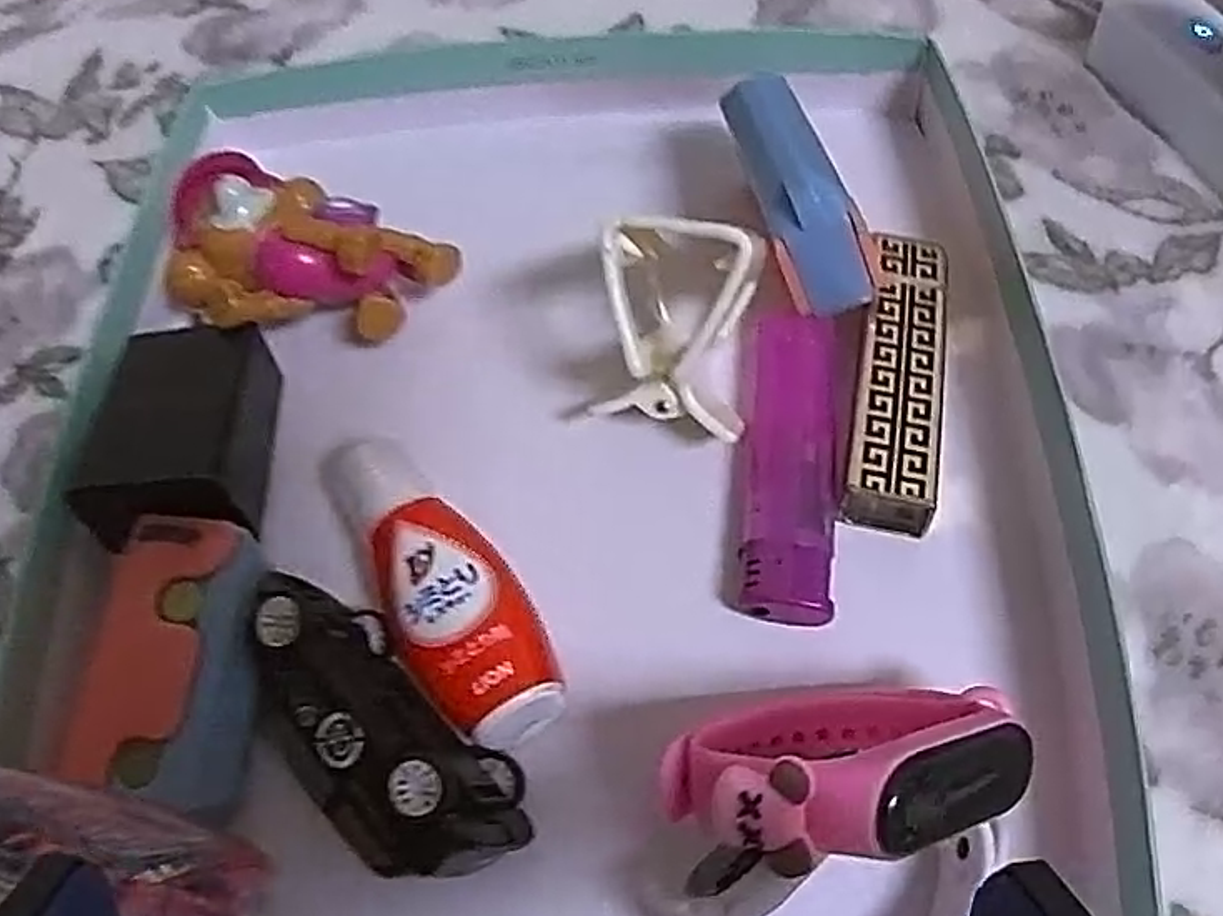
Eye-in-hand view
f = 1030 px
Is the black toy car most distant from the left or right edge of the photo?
Right
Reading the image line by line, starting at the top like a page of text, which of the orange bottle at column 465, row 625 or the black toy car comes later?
The black toy car
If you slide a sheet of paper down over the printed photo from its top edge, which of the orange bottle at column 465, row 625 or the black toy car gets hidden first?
The orange bottle
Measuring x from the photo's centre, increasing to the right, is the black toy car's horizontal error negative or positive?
Negative
